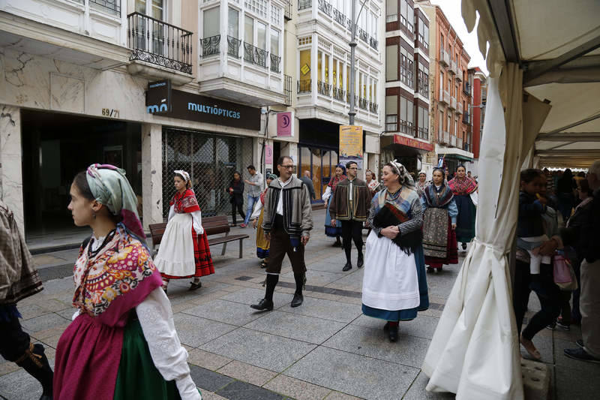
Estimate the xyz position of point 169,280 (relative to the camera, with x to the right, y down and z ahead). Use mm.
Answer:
(-2119, 1299, 6645)

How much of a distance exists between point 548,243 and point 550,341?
1343mm

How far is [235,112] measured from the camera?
50.3 ft

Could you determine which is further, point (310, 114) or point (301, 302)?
point (310, 114)

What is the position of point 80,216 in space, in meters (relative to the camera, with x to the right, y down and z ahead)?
(-1.08, 0.08, 2.02)

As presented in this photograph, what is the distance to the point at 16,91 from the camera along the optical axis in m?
8.98

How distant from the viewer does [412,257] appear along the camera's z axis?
14.3ft

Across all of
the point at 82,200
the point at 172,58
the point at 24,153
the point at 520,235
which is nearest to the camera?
the point at 82,200

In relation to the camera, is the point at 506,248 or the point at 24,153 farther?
the point at 24,153

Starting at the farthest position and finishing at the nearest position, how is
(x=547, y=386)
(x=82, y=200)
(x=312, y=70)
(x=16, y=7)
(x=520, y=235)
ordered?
1. (x=312, y=70)
2. (x=16, y=7)
3. (x=520, y=235)
4. (x=547, y=386)
5. (x=82, y=200)

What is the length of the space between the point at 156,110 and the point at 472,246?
34.6 ft

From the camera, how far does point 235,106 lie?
15.3m

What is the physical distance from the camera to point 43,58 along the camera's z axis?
30.8 ft

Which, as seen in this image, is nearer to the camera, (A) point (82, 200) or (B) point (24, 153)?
(A) point (82, 200)

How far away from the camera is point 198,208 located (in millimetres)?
6395

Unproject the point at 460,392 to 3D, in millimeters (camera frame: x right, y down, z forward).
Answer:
(1120, 1342, 2869)

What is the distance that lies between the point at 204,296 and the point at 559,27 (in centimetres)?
522

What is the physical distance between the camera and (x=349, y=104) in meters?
21.8

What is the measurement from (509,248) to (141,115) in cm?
1114

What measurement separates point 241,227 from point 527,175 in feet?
34.0

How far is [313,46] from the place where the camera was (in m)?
18.4

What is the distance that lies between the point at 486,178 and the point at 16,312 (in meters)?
3.57

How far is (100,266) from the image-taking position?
76.7 inches
